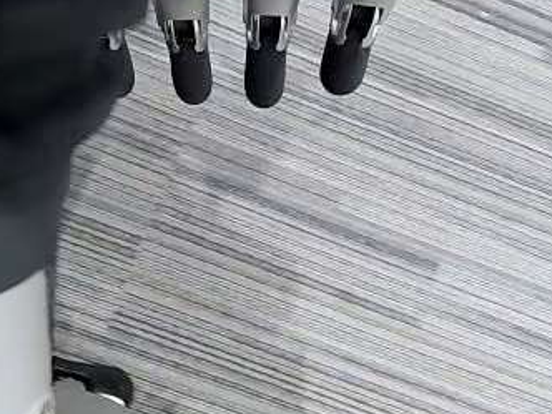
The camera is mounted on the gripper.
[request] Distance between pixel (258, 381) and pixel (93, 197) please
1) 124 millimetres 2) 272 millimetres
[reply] 2
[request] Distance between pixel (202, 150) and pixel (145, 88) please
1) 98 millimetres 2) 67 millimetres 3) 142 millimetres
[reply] 1
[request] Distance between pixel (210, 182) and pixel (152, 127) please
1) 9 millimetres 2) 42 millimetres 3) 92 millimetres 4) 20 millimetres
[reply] 3
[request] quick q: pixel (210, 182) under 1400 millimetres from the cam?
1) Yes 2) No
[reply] 1
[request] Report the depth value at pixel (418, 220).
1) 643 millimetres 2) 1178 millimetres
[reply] 1
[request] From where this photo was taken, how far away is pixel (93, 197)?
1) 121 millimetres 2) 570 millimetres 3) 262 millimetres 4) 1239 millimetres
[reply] 2
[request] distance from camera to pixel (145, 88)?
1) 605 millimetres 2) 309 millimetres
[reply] 1
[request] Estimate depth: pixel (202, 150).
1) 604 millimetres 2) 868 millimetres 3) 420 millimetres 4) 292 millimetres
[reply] 1
